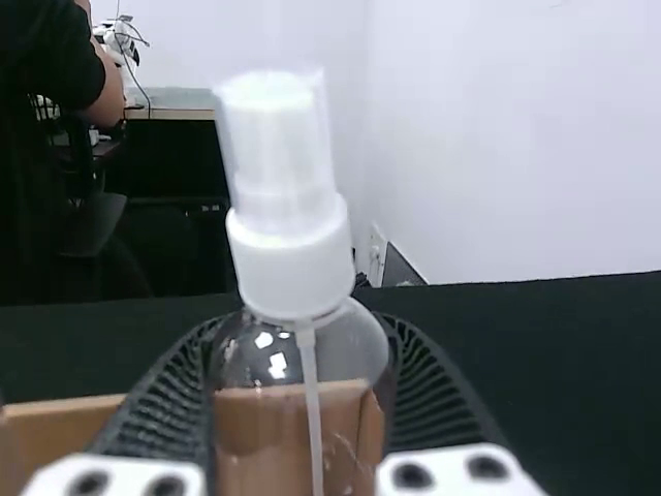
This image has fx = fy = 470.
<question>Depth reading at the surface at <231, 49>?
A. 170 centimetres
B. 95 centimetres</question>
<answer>A</answer>
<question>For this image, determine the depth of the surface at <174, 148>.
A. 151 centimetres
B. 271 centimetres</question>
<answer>A</answer>
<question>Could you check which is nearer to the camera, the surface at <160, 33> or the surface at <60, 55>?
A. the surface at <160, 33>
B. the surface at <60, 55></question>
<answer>B</answer>
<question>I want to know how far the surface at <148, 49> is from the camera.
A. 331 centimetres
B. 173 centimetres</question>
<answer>B</answer>
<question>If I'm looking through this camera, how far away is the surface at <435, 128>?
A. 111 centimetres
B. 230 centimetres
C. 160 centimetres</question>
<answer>A</answer>
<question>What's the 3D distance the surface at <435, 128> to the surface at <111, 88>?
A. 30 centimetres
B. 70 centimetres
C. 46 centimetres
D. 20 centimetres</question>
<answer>B</answer>
